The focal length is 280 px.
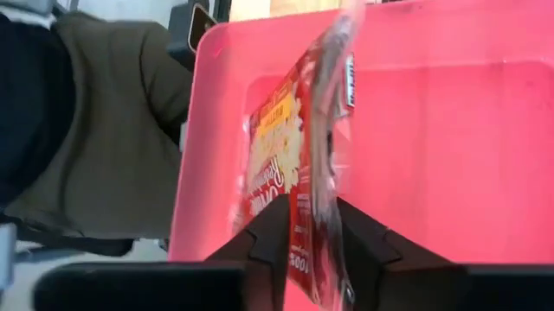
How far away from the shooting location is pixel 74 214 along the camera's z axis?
1.713 ft

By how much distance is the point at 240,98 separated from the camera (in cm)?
25.9

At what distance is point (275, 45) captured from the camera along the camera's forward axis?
8.44 inches

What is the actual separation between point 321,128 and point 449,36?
0.155 meters

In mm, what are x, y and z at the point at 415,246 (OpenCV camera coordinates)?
(32, 21, 65)

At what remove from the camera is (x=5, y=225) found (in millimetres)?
453

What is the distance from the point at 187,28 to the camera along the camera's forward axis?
231 mm

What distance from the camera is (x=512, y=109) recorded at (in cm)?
19.2

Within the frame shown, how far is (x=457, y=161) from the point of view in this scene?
195 mm

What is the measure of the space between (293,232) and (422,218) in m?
0.136

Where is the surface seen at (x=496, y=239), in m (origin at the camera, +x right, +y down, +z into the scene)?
(0.143, 0.054, 0.182)

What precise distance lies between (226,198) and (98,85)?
0.471 m

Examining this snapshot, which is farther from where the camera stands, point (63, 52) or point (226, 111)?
point (63, 52)

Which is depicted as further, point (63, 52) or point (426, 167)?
point (63, 52)

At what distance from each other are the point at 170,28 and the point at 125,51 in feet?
1.330

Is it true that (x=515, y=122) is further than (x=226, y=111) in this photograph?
No

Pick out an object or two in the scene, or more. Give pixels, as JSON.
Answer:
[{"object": "red popcorn packet", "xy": [286, 147]}]

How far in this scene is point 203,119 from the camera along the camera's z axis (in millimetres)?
216
